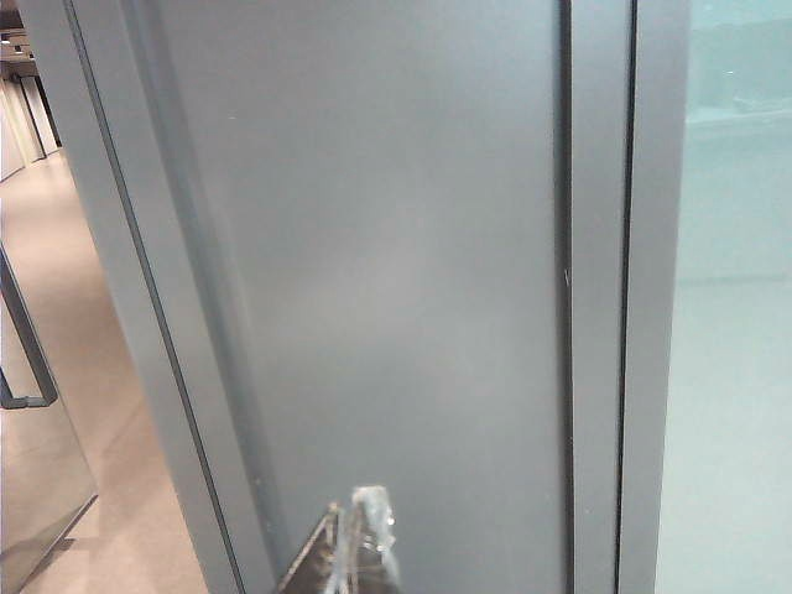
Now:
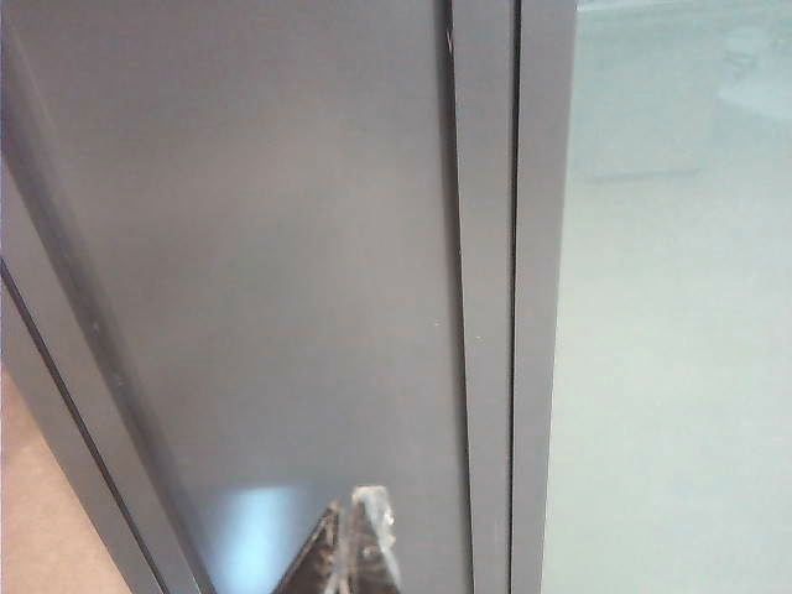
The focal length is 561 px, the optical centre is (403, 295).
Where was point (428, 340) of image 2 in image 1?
[540, 512]
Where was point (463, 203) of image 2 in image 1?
[577, 404]
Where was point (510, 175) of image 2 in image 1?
[619, 383]
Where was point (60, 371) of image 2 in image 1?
[226, 520]
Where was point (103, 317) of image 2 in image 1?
[266, 477]
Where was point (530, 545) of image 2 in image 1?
out of view
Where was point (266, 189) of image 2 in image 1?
[411, 385]
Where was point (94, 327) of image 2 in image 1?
[259, 485]
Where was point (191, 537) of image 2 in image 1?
out of view
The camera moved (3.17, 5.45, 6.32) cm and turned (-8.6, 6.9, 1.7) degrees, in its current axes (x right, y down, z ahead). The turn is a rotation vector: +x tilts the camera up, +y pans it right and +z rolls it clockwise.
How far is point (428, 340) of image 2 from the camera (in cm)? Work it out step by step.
Match in image 1: (540, 512)
Lens distortion: small
With the camera's turn undone = (540, 512) rotated by (8.6, -6.9, -1.7) degrees = (470, 413)
Shift in y = 413 - 340 = 73 px
Pixels from centre = 413 - 295 = 118 px
Depth = (focal length * move down - pixels from centre * move ahead) / shift = (561 * 5.45 - 118 * 6.32) / 73 = (3057.45 - 745.76) / 73 = 2311.69 / 73 = 31.7 cm
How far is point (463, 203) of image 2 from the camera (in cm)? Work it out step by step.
Match in image 1: (577, 404)
Lens distortion: small
With the camera's turn undone = (577, 404) rotated by (8.6, -6.9, -1.7) degrees = (505, 313)
Shift in y = 313 - 203 = 110 px
Pixels from centre = 313 - 295 = 18 px
Depth = (focal length * move down - pixels from centre * move ahead) / shift = (561 * 5.45 - 18 * 6.32) / 110 = (3057.45 - 113.76) / 110 = 2943.69 / 110 = 26.8 cm
